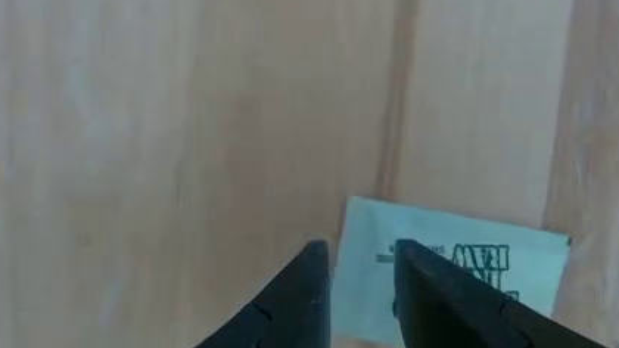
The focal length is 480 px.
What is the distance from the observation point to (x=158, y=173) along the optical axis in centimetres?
11.0

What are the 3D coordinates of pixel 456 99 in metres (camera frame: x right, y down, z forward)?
(0.036, -0.018, 0.118)

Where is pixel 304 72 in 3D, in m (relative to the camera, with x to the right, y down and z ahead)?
(-0.001, -0.024, 0.112)

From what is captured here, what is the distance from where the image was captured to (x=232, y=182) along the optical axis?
11.2 centimetres

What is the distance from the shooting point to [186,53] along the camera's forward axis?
0.357 ft

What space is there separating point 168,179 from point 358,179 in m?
0.045

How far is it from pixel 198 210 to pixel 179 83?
0.097ft

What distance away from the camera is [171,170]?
4.34 inches

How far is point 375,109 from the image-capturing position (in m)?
0.115

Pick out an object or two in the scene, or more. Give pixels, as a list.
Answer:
- single white sachet (473, 269)

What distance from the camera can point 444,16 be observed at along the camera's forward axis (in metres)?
0.116

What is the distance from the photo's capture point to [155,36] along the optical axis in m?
0.108

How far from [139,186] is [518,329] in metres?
0.083

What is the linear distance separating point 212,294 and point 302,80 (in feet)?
0.180

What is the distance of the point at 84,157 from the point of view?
108mm
